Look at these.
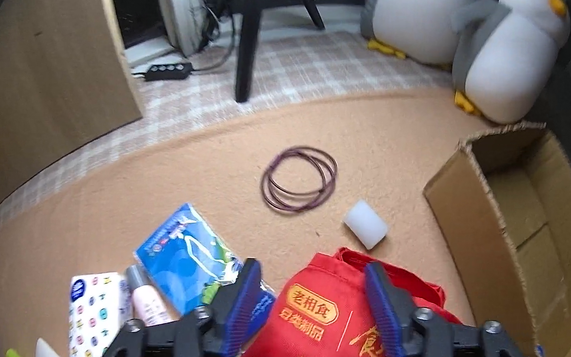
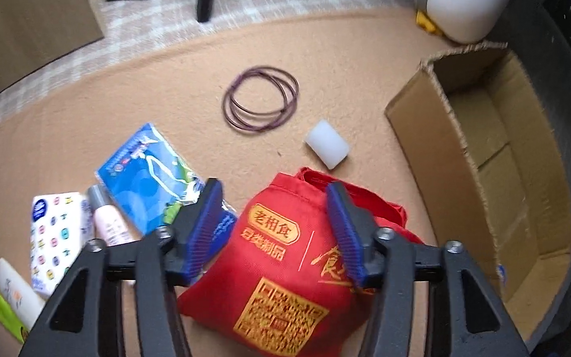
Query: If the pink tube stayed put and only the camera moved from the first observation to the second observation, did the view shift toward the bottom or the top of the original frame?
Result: the bottom
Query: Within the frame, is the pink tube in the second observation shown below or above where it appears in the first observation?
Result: above
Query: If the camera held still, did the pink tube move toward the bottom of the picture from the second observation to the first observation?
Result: yes
